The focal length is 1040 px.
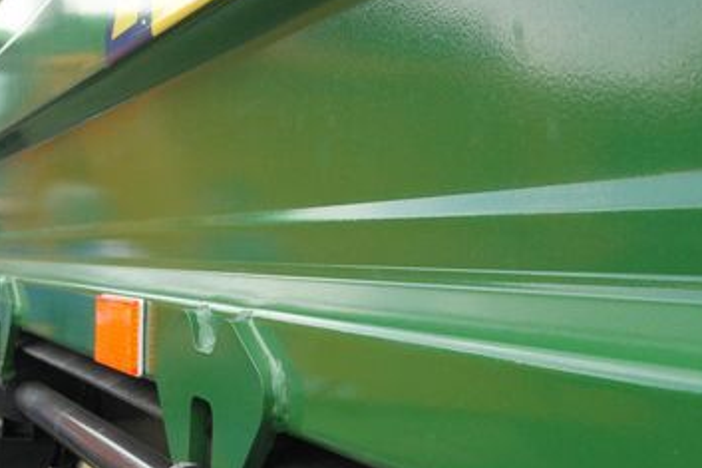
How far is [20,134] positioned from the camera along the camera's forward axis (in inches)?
80.1

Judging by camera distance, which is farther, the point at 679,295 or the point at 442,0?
the point at 442,0

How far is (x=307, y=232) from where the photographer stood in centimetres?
101

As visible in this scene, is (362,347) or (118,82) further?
(118,82)

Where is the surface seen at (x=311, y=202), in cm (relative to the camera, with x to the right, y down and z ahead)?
(-4, -3, 101)

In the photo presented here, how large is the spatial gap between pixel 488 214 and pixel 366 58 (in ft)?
0.76

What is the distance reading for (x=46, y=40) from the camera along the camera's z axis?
173 cm

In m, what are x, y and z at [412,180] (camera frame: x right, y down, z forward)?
(0.05, -0.04, 0.87)

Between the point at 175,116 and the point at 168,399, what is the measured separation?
40 cm

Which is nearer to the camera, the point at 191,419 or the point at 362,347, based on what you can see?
the point at 362,347

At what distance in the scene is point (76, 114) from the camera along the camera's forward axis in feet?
5.55

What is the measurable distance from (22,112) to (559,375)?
1.51 m

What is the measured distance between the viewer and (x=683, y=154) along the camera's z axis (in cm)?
63

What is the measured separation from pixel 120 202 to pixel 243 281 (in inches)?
19.3

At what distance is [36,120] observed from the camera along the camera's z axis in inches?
73.7

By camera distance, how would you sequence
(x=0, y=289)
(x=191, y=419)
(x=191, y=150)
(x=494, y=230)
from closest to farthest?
(x=494, y=230)
(x=191, y=419)
(x=191, y=150)
(x=0, y=289)

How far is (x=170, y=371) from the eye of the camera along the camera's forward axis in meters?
1.08

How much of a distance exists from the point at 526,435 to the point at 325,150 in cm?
44

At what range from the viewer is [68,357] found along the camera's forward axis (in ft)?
5.38

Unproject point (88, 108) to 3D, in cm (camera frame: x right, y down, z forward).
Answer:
(-42, -20, 163)

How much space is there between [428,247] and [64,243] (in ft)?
3.51

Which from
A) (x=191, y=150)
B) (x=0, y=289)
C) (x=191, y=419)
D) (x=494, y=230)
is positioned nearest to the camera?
(x=494, y=230)

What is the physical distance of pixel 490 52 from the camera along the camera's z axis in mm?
792
